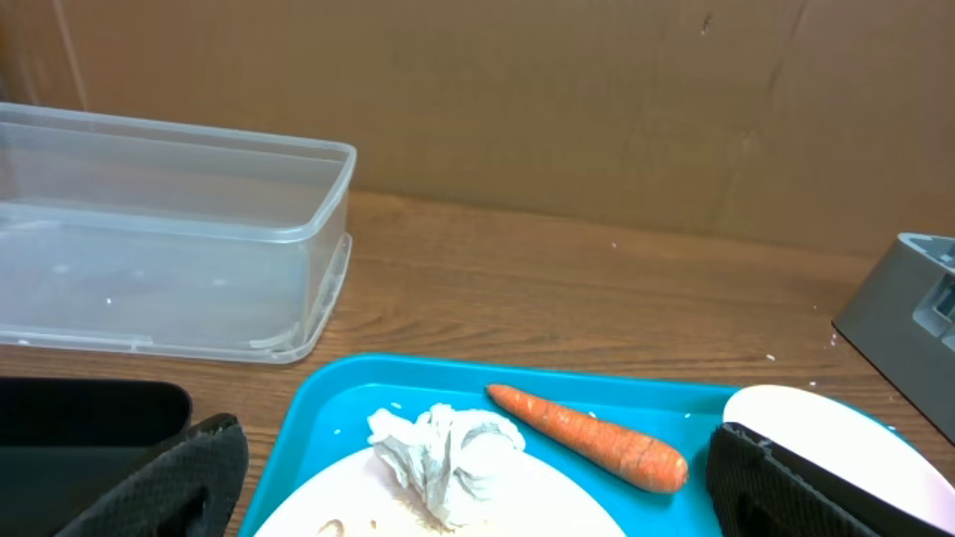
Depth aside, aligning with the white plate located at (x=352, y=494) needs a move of 6 cm left and 14 cm down.
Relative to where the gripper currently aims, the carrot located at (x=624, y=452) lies 8 cm right and 14 cm down.
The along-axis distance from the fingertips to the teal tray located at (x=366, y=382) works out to 19 cm.
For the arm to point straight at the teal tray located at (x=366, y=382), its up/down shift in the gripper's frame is 14 cm down.
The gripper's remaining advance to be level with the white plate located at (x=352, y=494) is 10 cm.
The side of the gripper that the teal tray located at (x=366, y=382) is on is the left.
